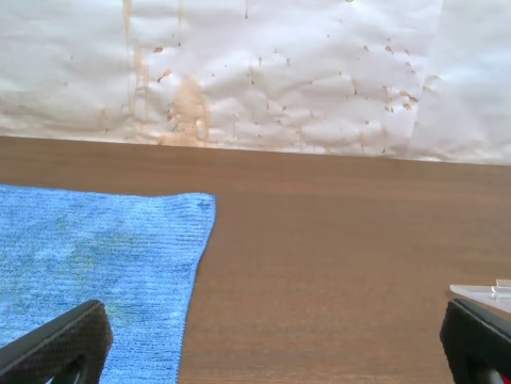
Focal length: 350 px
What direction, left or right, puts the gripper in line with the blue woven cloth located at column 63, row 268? left
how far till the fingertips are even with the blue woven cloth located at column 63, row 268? 18.0cm
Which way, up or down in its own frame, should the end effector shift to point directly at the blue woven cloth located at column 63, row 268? down
